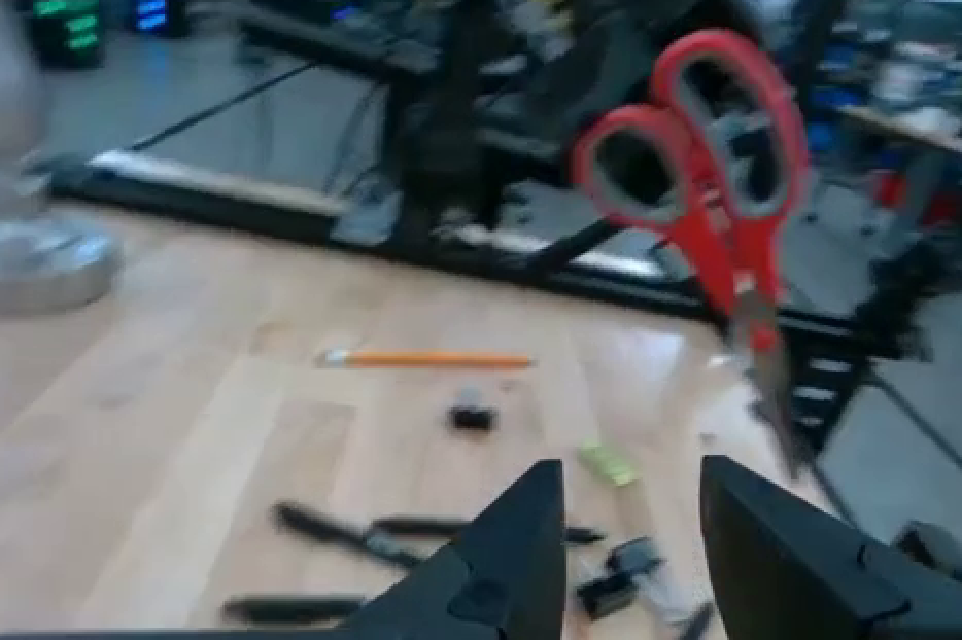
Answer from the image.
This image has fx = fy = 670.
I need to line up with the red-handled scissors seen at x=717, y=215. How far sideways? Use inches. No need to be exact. right: 2 in
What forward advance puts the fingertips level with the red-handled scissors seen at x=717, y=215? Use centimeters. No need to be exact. roughly 15 cm
